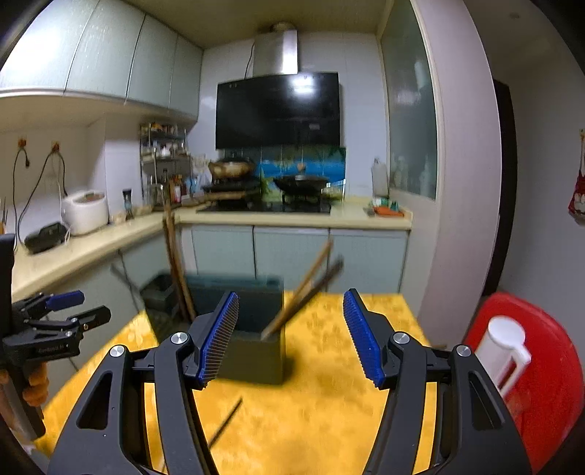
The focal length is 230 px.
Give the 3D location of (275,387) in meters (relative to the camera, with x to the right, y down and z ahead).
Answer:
(-0.025, 0.233, 0.300)

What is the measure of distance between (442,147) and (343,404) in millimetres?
786

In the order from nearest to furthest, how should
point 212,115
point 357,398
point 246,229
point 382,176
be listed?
point 357,398 < point 246,229 < point 382,176 < point 212,115

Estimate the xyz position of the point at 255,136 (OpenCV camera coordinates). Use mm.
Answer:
(-233, -681, 1365)

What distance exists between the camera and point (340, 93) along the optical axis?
129.7 cm

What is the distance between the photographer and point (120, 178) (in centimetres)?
104.2

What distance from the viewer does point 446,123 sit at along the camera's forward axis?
22.06 inches

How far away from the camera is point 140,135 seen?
1128 millimetres

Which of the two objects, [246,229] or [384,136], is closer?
[246,229]

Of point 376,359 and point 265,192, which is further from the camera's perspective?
point 265,192

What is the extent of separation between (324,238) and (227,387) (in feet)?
2.705

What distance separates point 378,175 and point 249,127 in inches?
35.67

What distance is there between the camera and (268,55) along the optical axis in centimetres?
119.4

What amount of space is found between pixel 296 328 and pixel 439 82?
0.908m

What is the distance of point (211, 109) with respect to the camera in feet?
4.808

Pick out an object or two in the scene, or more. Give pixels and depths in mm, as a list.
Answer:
- leaning chopsticks (300, 296): 245 mm
- dark chopstick (225, 424): 226 mm
- holder (255, 361): 280 mm

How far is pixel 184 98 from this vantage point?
1.276 m

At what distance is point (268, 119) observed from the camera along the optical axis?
4.316 feet
